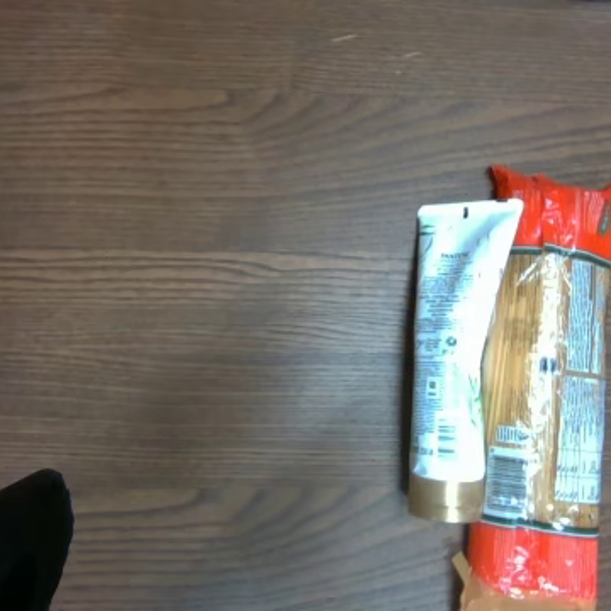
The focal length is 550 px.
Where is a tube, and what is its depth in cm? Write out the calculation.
Location: (467, 229)
Edges: (459, 522), (470, 203)
Span in the image = √((470 - 459)² + (522 - 203)²) = 319 px
Physical span ≈ 20.8 cm
Distance from the camera = focal length · physical span / span in the image = 550 · 20.8 / 319 = 35.9 cm
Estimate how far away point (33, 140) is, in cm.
38.7
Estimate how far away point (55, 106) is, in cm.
39.1
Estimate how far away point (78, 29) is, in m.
0.399
